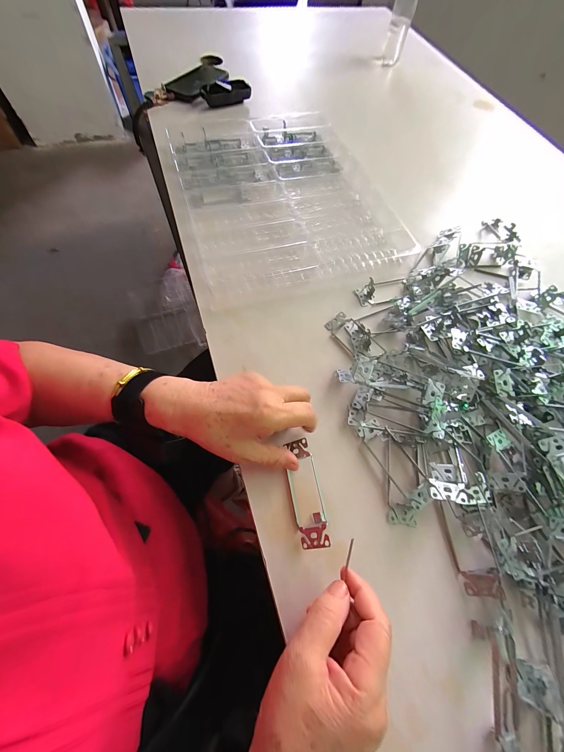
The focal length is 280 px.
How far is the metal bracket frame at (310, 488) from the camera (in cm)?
29.5
